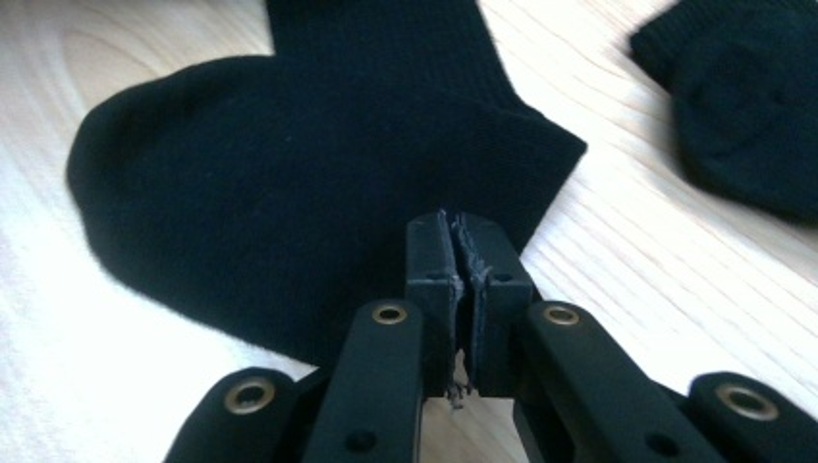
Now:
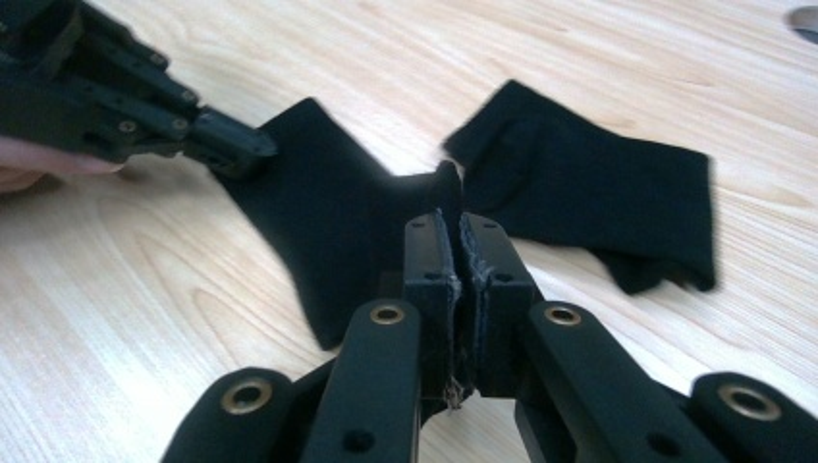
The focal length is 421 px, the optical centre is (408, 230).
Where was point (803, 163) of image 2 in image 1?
out of view
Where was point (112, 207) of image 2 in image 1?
[87, 49]
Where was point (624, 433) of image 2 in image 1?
on the gripper
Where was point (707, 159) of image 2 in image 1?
out of view
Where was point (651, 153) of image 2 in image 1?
out of view
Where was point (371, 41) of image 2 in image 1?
out of view
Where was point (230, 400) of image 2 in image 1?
on the gripper
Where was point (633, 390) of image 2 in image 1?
on the gripper
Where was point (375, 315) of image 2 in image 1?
on the gripper
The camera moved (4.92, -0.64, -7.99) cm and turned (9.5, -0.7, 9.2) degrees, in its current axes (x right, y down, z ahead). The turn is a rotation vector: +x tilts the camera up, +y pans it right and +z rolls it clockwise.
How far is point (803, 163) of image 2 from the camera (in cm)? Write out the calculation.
In image 1: out of view, so can't triangulate
Depth ≈ 22.4 cm
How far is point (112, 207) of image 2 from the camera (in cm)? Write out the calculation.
In image 1: (87, 49)
Lens distortion: small
With the camera's turn undone = (87, 49) rotated by (-9.5, 0.7, -9.2) degrees = (91, 177)
Parallax in y = 177 − 207 = -30 px
Pixels from centre = 177 − 230 = -53 px
Depth = (focal length × move down − pixels from centre × move ahead) / parallax = (421 × (-0.64) − (-53) × (-7.99)) / (-30) = (-269.44 − 423.47) / (-30) = -692.91 / (-30) = 23.1 cm
